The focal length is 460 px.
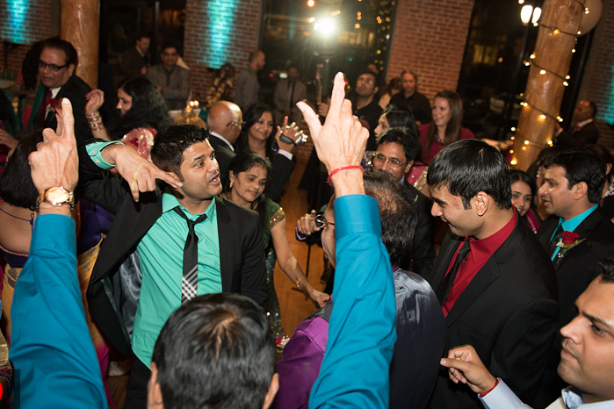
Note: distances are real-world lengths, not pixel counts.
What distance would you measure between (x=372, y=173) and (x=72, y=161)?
3.12 feet

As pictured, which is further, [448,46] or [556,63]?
[448,46]

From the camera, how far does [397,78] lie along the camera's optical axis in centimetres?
703

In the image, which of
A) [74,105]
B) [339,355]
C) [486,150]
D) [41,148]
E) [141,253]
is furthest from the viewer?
[74,105]

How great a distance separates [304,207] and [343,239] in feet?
17.0

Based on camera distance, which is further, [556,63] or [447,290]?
[556,63]

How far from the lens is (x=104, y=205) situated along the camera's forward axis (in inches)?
80.5

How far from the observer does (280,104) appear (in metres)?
7.88

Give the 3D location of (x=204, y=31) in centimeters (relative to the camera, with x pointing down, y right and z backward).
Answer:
(-296, -175, -782)

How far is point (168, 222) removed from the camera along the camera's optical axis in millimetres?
2025

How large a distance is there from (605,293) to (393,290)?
615 mm

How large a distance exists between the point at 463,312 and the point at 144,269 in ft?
4.37

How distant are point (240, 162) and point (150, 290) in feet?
3.17

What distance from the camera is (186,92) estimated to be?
653 centimetres

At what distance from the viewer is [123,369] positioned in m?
2.99

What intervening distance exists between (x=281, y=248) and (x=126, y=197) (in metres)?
1.02

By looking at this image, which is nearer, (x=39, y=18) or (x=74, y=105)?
(x=74, y=105)

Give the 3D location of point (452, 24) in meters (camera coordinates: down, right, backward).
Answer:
(-3.11, 2.51, -7.83)

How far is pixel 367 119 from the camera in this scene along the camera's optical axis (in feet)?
18.5

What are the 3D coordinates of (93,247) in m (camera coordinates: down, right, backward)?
(0.22, -1.09, -2.38)

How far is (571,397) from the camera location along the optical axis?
1233 mm

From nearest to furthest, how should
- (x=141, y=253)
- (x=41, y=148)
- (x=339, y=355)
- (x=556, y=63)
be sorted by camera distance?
(x=339, y=355)
(x=41, y=148)
(x=141, y=253)
(x=556, y=63)

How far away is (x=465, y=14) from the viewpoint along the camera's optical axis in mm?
7791
